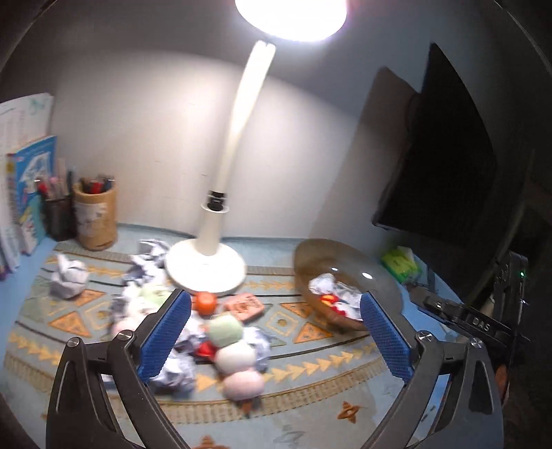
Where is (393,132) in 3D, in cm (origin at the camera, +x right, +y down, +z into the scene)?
(33.5, -27.5, 48.0)

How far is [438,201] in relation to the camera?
48.6 cm

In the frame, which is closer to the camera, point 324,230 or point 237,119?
point 237,119

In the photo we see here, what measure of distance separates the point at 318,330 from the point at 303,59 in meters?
0.543

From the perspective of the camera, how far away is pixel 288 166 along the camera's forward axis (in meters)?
0.459

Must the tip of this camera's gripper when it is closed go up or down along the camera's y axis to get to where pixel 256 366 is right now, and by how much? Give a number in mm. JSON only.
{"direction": "down", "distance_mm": 141}

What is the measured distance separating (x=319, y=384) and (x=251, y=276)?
254 millimetres

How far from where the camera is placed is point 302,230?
0.563m

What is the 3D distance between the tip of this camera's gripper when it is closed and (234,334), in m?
0.144

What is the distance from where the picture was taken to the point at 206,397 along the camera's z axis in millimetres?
194

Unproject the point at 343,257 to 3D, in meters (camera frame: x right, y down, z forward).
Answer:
(0.183, 0.070, 0.535)

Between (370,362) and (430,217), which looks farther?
(430,217)

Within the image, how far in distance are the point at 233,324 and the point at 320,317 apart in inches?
8.43

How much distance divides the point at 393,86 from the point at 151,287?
2.263 ft

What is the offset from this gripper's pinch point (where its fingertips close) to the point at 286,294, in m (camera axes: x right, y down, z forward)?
(0.027, 0.095, 0.290)

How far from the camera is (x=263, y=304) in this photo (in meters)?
0.375

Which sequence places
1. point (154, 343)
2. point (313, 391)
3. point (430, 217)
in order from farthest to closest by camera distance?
point (430, 217) > point (313, 391) > point (154, 343)

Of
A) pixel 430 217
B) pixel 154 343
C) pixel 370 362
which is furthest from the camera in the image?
pixel 430 217

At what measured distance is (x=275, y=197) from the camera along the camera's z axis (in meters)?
0.490

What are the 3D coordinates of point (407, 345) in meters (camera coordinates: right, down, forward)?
(0.053, 0.046, 0.063)

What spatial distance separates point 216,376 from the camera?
22.6cm

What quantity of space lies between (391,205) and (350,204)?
12.7 cm

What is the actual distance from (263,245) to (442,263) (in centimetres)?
65.1

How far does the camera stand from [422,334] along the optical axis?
2.55 inches

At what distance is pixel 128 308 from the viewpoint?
0.632 ft

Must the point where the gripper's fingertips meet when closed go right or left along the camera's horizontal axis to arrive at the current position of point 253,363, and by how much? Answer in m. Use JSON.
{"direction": "left", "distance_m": 0.024}

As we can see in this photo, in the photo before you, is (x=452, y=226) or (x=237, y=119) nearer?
(x=237, y=119)
